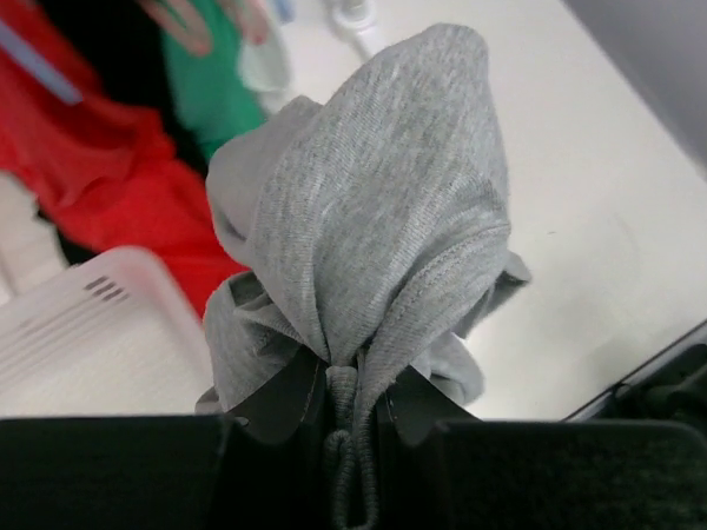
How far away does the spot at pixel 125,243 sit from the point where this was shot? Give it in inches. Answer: 18.4 inches.
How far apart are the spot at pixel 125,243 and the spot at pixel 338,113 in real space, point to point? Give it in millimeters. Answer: 410 millimeters.
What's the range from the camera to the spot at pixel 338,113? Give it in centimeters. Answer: 12.8 centimeters.
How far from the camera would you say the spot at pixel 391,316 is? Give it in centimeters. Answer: 11.0 centimeters.
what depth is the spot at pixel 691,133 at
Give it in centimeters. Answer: 63.7 centimeters.
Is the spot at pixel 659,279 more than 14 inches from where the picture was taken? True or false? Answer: True.
